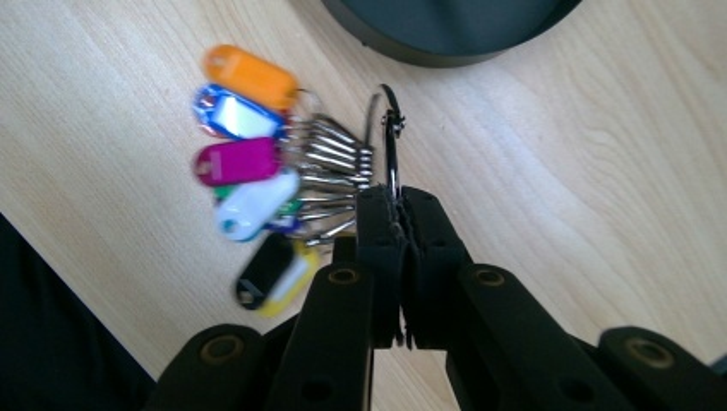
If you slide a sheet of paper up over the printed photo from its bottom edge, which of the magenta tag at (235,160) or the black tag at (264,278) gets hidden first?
The black tag

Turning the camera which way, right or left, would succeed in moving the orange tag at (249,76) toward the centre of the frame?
Left

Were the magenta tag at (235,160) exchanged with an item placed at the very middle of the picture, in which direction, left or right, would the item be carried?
Left

